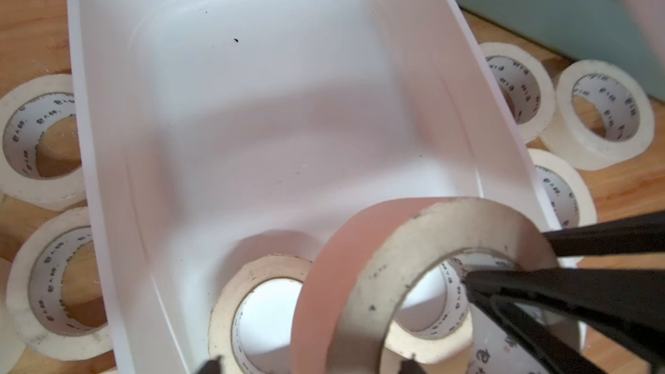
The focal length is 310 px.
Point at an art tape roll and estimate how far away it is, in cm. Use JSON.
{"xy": [40, 102], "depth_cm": 28.7}
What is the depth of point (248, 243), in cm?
29.8
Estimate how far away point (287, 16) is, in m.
0.366
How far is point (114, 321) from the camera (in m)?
0.192
